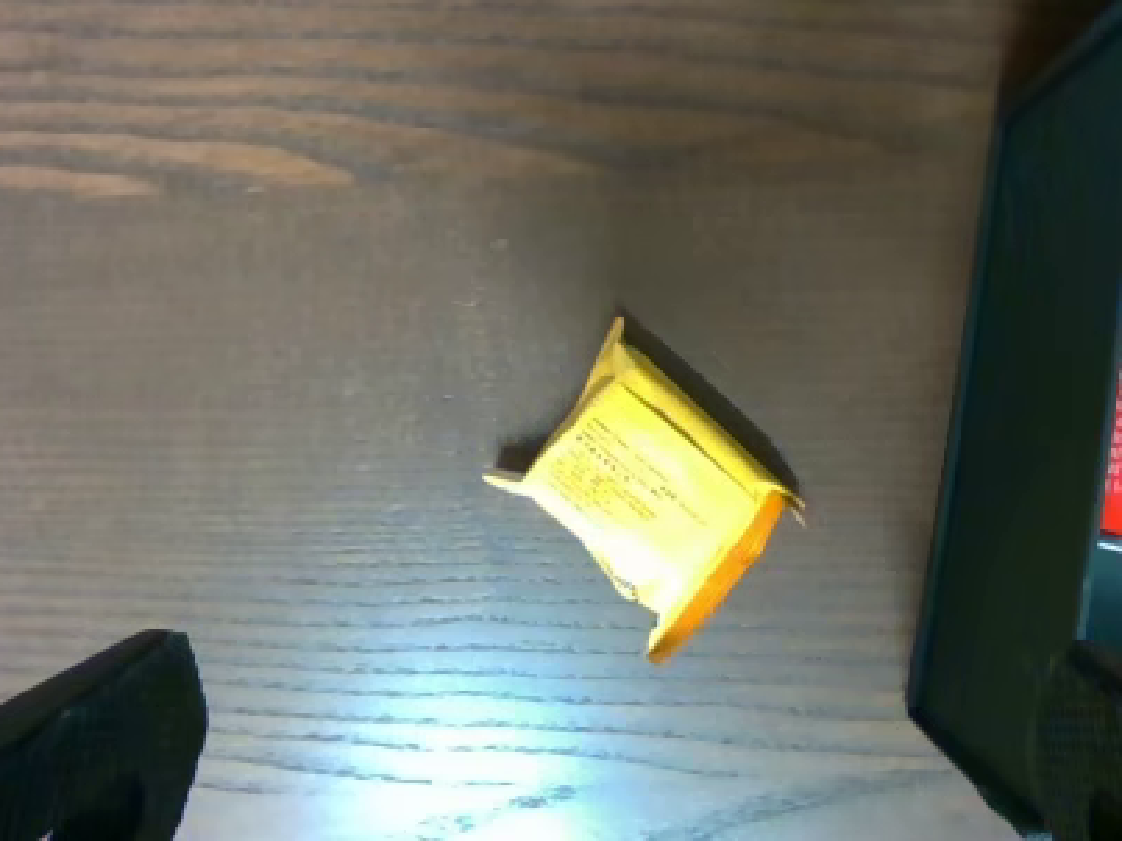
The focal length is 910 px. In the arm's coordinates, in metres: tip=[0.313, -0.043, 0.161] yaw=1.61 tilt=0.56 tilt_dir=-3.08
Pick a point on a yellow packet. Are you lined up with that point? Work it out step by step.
Yellow packet: at (650, 488)
Where the gripper would land: (610, 548)
Offset right in the image ~ 0.010 m
Offset up in the image ~ 0.016 m
Image right, in the arm's axes = (cos(yaw), sin(yaw)) = (cos(1.61), sin(1.61)) = (-0.039, 0.999)
Image up, in the arm's axes = (-sin(yaw), cos(yaw)) = (-0.999, -0.039)
Move = offset right * image right + offset up * image up = 0.010 * (-0.039, 0.999) + 0.016 * (-0.999, -0.039) = (-0.016, 0.009) m
Goal = tip + move = (0.313, -0.043) + (-0.016, 0.009) = (0.297, -0.034) m
Length of the move = sqrt((-0.016)**2 + 0.009**2) = 0.018 m
Lined up (within 0.02 m)? 0.018 < 0.02, so yes
